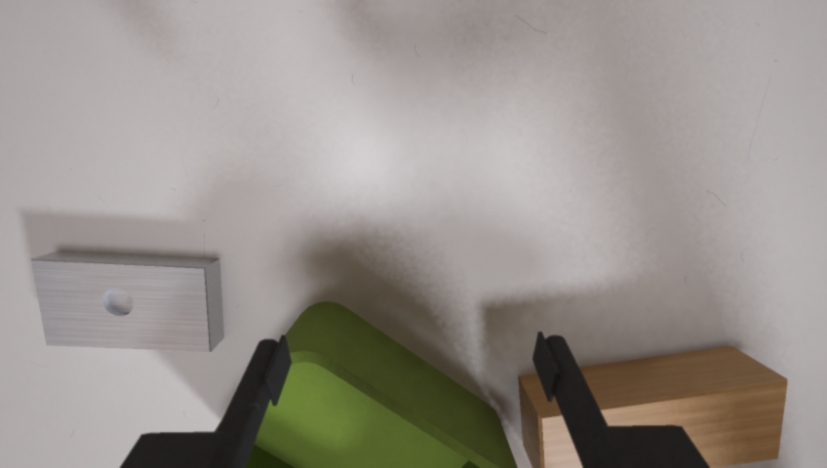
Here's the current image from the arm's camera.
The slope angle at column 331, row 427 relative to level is 0 deg.
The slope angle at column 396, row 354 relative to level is 90 deg.
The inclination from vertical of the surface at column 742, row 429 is 90 deg.
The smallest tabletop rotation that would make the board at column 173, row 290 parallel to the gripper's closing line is 4 deg.
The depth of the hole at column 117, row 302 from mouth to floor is 0.3cm.
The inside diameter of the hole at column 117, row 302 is 1.3cm.
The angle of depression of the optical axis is 76 deg.
